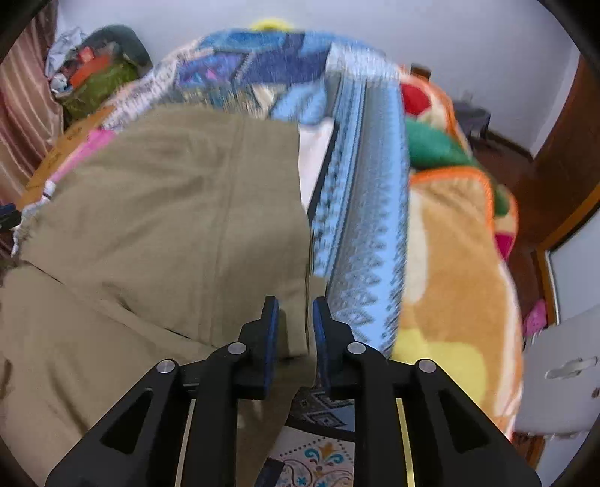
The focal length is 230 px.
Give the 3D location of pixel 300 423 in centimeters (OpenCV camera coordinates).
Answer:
(0.5, 10.8, 11.3)

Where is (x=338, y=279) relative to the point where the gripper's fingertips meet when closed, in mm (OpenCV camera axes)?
(32, -14, 38)

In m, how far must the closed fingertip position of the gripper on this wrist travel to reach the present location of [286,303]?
0.011

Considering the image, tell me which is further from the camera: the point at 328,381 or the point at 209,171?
the point at 209,171

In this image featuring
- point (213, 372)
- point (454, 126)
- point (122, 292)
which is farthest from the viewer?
point (454, 126)

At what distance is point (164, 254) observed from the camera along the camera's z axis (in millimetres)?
136

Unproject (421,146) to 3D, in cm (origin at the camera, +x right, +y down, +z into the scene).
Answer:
(14.1, -11.3, 20.9)

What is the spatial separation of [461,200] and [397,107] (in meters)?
0.145

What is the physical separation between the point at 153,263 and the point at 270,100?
0.250 m

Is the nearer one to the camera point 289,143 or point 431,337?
point 431,337

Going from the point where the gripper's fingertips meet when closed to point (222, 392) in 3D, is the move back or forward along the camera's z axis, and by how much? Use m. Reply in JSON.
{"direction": "back", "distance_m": 0.073}

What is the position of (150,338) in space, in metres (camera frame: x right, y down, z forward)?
(-0.087, 0.055, 0.114)

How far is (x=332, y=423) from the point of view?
11.1cm

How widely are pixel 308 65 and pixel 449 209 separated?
363mm

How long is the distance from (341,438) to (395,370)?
0.081m

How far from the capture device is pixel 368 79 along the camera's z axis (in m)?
0.268

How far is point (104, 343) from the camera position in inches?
4.02

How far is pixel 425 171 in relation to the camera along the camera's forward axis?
20.7cm

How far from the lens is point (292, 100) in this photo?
26.2 cm

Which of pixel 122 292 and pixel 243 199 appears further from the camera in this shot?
pixel 243 199

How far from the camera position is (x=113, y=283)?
0.115m

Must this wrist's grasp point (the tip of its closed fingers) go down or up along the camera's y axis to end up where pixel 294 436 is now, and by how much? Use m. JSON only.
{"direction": "down", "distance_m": 0.080}

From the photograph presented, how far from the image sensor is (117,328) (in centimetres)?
11.0

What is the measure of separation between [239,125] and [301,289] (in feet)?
0.635

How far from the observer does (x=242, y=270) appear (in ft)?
0.466

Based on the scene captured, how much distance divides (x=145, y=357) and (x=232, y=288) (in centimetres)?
7.3

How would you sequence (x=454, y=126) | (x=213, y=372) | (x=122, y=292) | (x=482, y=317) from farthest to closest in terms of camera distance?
(x=454, y=126) → (x=482, y=317) → (x=122, y=292) → (x=213, y=372)
